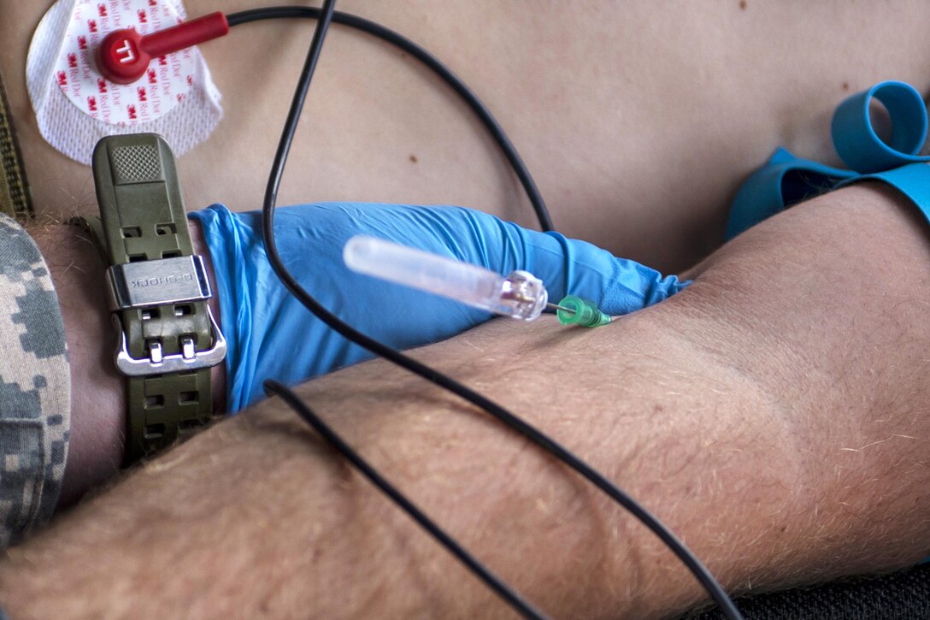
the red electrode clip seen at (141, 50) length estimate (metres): 0.05
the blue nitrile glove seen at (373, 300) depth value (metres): 0.32
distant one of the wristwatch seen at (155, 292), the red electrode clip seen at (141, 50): red electrode clip
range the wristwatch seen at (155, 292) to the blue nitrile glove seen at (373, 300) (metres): 0.06
